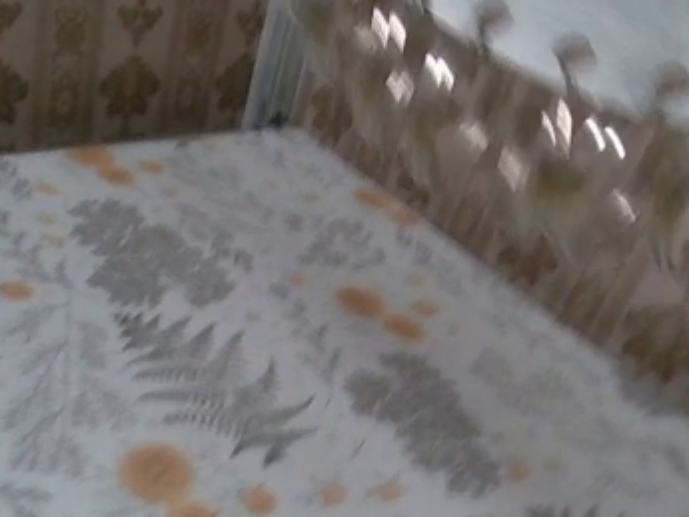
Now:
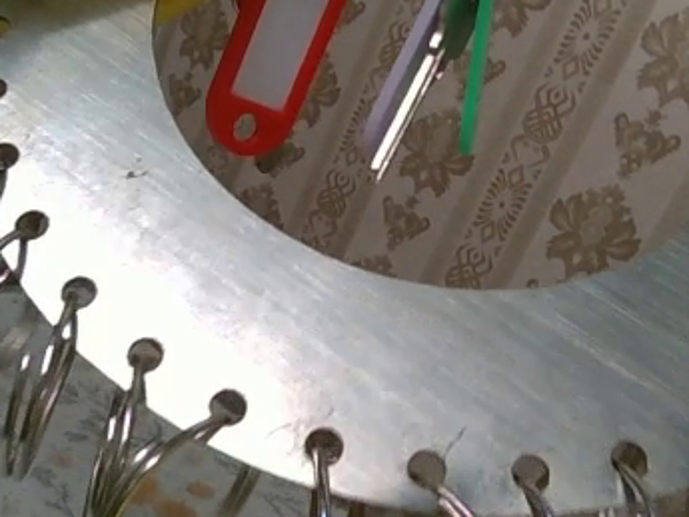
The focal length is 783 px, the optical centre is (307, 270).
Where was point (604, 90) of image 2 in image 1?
out of view
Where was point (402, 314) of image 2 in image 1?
moved
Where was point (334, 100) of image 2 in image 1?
out of view
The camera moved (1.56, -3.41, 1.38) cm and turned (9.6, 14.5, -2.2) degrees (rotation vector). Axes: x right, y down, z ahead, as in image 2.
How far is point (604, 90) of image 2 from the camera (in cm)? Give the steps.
In image 1: out of view, so can't triangulate
Depth by eye ≈ 56.3 cm
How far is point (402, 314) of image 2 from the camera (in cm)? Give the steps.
In image 1: it moved, so can't triangulate
Depth by eye ≈ 9.2 cm
